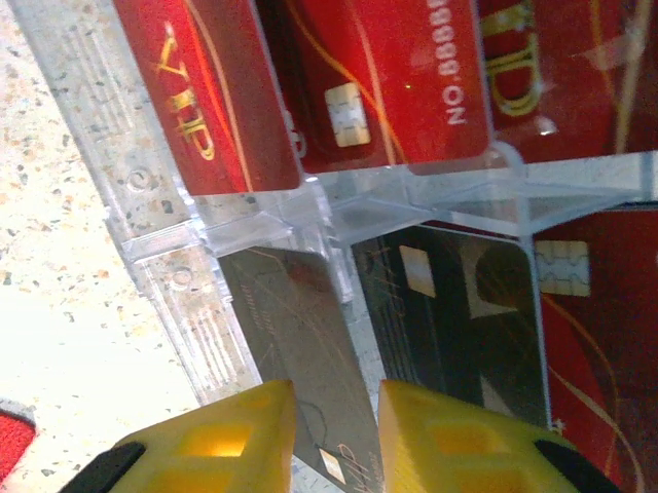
Operator: Which lies at a shorter distance from the camera: point (403,430) or point (199,260)?
Robot: Point (403,430)
Operator: Please tell me the depth of point (89,283) as seen from the camera. In m, please. No need to be exact.
Robot: 0.14 m
Operator: What's the distance to point (33,112) from the camera position in m? No need to be exact.
Robot: 0.12 m
Operator: Where along the depth axis is point (143,240), counting from the camera in m? No need to be exact.
Robot: 0.14 m
